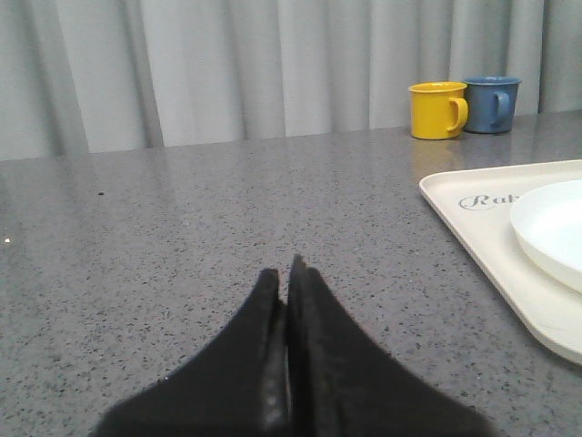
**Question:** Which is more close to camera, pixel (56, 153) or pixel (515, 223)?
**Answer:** Pixel (515, 223).

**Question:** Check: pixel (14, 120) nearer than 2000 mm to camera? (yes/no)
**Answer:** Yes.

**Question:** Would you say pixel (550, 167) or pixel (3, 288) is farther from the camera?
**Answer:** Pixel (550, 167).

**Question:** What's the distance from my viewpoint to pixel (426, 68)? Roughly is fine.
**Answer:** 688 mm.

